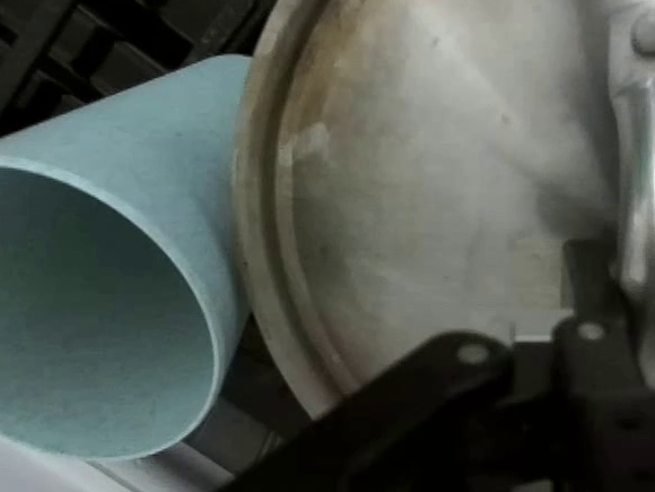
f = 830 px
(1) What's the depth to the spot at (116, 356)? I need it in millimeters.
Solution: 262 mm
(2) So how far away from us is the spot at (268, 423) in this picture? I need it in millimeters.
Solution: 383 mm
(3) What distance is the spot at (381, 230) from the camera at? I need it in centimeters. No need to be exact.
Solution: 18 cm
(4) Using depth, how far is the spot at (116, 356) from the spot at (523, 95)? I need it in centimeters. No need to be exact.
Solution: 15 cm
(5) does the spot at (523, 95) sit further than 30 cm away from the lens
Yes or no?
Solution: no
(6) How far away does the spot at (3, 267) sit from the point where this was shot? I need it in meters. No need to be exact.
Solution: 0.26 m
